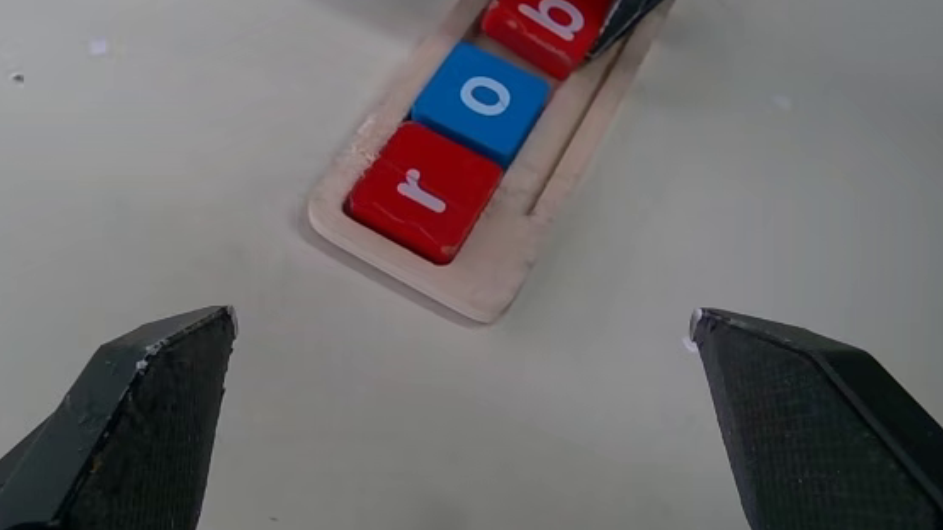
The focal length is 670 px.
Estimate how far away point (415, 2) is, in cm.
21.4
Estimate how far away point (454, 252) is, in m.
0.169
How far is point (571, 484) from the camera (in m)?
0.153
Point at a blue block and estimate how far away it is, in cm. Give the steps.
Position in the image: (485, 102)
Endpoints: (433, 76), (530, 127)
Span in pixels = sqrt((530 - 433)^2 + (127 - 76)^2) = 110 px
Actual span ≈ 3.2 cm
Depth = focal length * actual span / span in pixels = 670 * 3.2 / 110 = 19.5 cm
